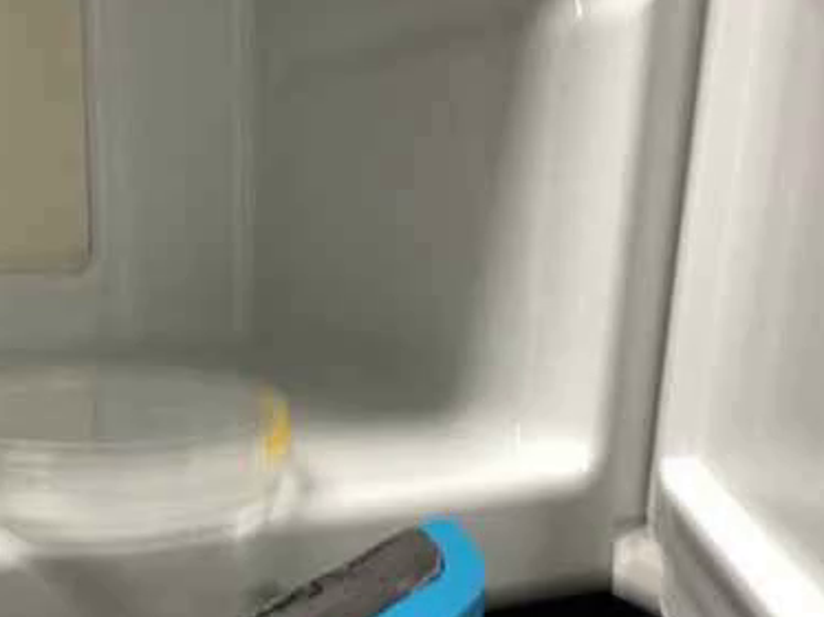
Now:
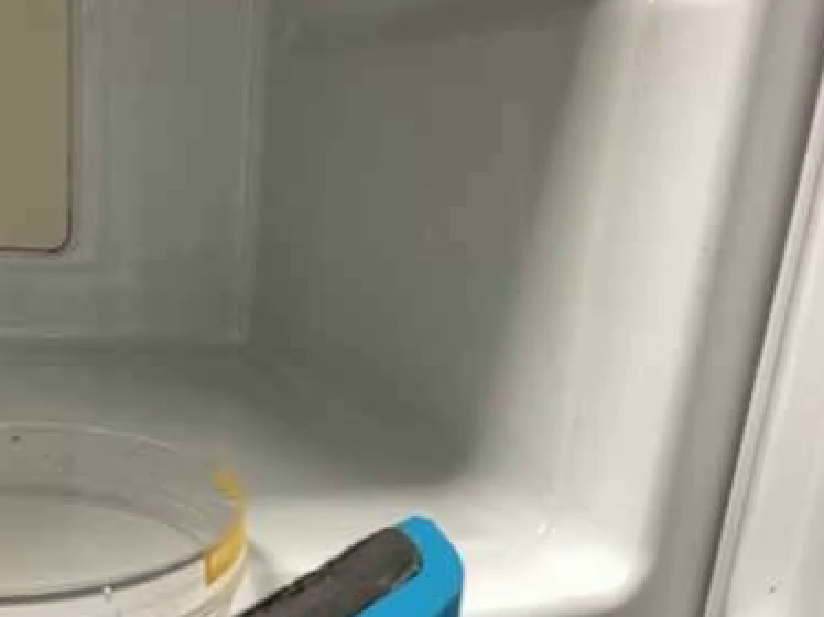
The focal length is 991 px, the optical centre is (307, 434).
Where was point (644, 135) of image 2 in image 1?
[572, 120]
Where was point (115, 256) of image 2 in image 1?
[133, 267]
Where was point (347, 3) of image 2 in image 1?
[323, 37]
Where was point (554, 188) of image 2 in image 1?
[507, 169]
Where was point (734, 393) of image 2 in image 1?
[655, 309]
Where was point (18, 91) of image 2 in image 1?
[44, 129]
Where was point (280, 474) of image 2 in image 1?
[303, 419]
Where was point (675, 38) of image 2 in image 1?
[589, 45]
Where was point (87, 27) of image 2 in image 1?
[99, 71]
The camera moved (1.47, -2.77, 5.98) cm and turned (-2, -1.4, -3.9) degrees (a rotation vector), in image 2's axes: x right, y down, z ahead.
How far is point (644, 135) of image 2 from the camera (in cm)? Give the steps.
In image 1: (572, 120)
Lens distortion: small
Without the rotation = (572, 120) rotated by (2, 1.4, 3.9) degrees = (624, 99)
Parallax in y = 99 - 135 = -36 px
Pixels from centre = 99 - 434 = -335 px
Depth = (focal length * move down - pixels from centre * move ahead) / parallax = (991 * (-2.77) - (-335) * 5.98) / (-36) = (-2745.07 - (-2003.3)) / (-36) = -741.77 / (-36) = 20.6 cm
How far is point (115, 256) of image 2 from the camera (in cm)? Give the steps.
In image 1: (133, 267)
Lens distortion: small
Without the rotation = (133, 267) rotated by (2, 1.4, 3.9) degrees = (170, 221)
Parallax in x = 170 - 115 = 55 px
Pixels from centre = 170 - 307 = -137 px
Depth = (focal length * move right - pixels from centre * move ahead) / parallax = (991 * 1.47 - (-137) * 5.98) / 55 = (1456.77 - (-819.26)) / 55 = 2276.03 / 55 = 41.4 cm
